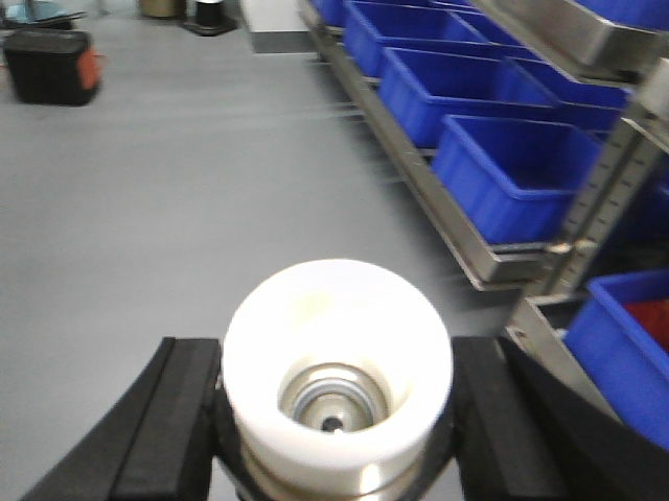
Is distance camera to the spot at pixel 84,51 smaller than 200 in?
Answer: Yes
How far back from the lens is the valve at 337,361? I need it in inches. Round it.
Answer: 4 in
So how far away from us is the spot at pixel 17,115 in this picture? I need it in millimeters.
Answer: 2080 mm
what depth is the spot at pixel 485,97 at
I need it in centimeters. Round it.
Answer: 187 cm
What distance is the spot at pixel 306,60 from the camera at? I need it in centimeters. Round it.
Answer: 261 cm
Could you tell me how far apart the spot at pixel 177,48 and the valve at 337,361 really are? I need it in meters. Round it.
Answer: 2.77 m
